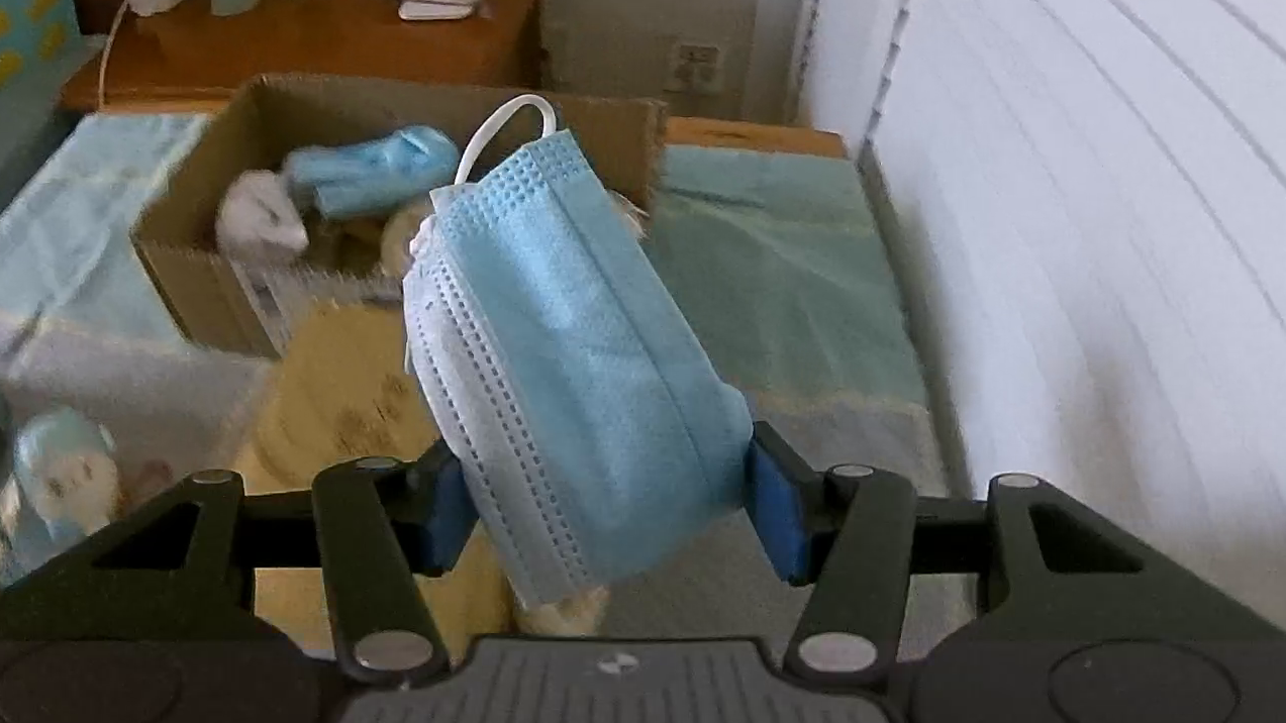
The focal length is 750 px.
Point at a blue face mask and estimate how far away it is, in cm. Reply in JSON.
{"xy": [595, 434], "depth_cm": 12.0}
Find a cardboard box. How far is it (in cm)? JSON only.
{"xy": [276, 115], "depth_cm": 38.4}
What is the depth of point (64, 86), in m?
0.645
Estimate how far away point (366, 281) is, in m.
0.277
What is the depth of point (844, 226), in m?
0.411
